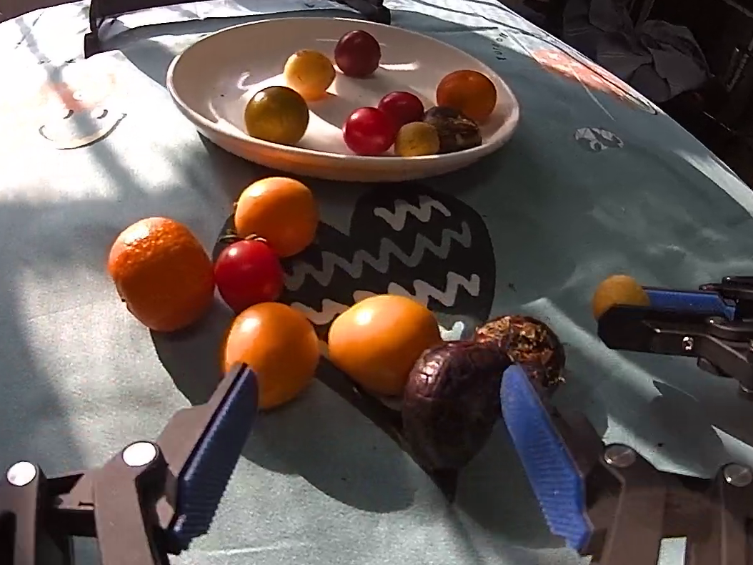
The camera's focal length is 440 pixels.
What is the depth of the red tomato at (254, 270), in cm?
18.8
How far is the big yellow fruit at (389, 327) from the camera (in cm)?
16.6
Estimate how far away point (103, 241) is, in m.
0.194
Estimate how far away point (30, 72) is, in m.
0.306
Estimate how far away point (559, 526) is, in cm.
6.9
